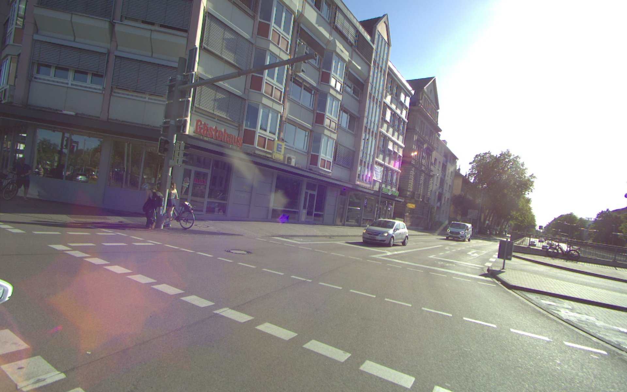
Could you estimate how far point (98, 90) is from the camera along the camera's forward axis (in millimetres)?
14349

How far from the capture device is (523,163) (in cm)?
7607

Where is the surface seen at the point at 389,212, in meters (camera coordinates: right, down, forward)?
(8.75, 0.92, 37.99)

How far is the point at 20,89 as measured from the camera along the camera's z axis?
44.7 feet

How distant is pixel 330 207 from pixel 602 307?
20.0m

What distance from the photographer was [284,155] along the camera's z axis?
2093 centimetres

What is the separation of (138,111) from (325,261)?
1105 cm

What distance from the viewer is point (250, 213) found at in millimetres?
19512

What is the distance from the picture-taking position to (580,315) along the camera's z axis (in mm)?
6967

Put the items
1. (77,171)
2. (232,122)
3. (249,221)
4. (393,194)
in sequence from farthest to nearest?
(393,194), (77,171), (249,221), (232,122)

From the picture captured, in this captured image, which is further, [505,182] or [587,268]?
[505,182]

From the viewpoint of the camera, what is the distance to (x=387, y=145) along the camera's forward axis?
31177 mm

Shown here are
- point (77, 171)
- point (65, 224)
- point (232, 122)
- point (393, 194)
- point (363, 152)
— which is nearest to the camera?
point (65, 224)

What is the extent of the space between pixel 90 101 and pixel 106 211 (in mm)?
4767

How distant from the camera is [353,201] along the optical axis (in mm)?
31364

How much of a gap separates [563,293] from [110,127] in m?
17.4

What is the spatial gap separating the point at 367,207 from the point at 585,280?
25764 mm

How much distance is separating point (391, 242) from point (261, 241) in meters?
8.02

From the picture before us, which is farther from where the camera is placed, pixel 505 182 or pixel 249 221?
pixel 505 182

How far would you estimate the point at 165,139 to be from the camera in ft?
46.4

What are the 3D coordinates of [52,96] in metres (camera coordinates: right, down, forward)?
(-11.42, -4.52, 14.01)

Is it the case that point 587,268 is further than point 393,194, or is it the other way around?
point 393,194

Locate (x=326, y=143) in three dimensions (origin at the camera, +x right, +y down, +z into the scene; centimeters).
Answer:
(99, -498, 2711)
